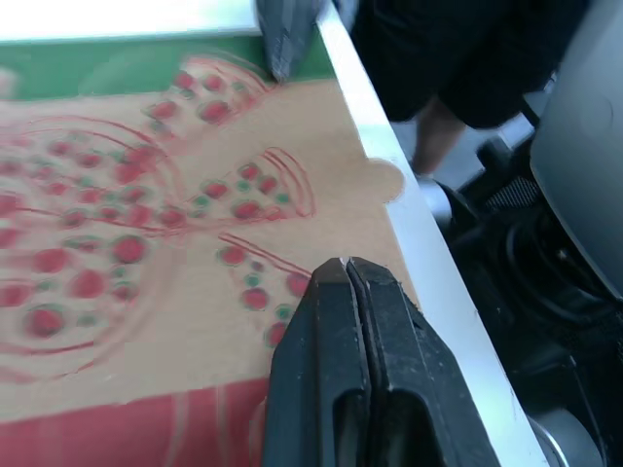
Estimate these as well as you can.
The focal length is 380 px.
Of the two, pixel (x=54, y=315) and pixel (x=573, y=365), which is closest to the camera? pixel (x=54, y=315)
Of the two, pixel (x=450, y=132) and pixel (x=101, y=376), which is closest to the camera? pixel (x=101, y=376)
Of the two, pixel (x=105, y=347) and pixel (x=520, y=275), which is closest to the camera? pixel (x=105, y=347)
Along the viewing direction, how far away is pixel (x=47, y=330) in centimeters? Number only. 9.0
